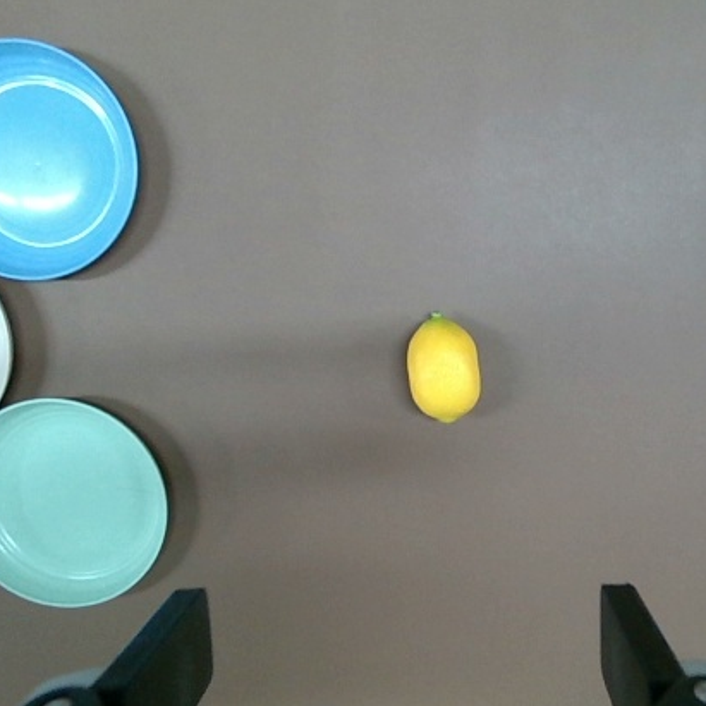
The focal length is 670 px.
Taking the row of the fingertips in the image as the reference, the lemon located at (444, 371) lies above it.
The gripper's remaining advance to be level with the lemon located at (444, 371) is 0.37 meters.
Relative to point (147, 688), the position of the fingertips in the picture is higher.
